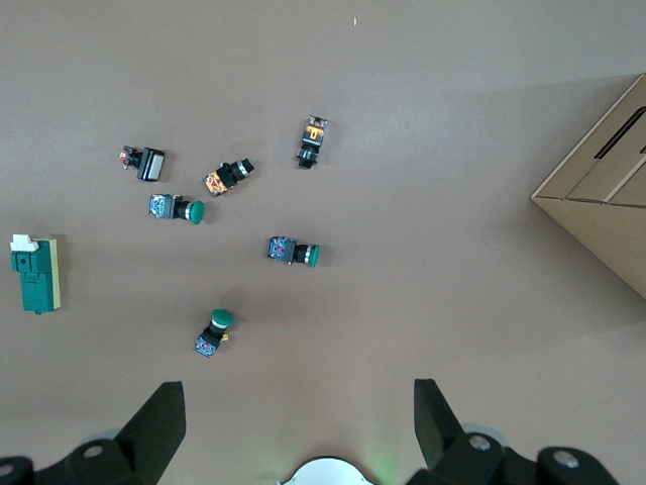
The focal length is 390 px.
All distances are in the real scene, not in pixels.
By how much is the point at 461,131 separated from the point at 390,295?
288 mm

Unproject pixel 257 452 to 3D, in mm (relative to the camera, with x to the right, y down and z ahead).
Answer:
(-124, 383, 715)

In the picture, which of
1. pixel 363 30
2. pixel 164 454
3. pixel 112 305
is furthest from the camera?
pixel 112 305

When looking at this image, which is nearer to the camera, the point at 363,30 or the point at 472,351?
the point at 363,30

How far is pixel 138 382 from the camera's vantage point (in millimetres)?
696

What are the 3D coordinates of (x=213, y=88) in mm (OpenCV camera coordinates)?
(-175, -244, 609)

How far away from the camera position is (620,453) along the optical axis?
2.296 ft

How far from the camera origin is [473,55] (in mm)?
593

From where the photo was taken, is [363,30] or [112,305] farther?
[112,305]

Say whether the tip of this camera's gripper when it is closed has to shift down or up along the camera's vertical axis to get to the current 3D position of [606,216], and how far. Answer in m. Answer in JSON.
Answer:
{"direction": "up", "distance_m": 0.093}

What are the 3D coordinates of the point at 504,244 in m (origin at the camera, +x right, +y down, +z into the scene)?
(0.294, 0.000, 0.641)

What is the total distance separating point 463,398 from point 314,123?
1.754 ft

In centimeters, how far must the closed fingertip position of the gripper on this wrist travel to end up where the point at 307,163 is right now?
47.9

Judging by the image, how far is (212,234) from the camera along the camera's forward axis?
2.127 ft

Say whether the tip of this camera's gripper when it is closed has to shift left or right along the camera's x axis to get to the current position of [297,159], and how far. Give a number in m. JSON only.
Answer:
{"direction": "left", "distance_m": 0.034}

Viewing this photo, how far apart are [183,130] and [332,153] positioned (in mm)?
241

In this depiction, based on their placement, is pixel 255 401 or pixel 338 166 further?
pixel 255 401

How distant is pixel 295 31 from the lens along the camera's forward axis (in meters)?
0.592

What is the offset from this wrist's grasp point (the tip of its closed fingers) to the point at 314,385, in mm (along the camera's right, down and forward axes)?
(-9, 190, 527)

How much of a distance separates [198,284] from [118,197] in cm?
19.3

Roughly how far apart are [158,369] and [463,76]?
2.319ft

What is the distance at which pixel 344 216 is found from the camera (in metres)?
0.639

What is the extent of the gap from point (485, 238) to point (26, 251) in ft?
2.420

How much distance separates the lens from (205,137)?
0.622 m

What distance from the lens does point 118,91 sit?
24.11 inches

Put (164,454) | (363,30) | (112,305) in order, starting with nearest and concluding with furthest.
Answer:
1. (164,454)
2. (363,30)
3. (112,305)

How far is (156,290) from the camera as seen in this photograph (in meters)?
0.667
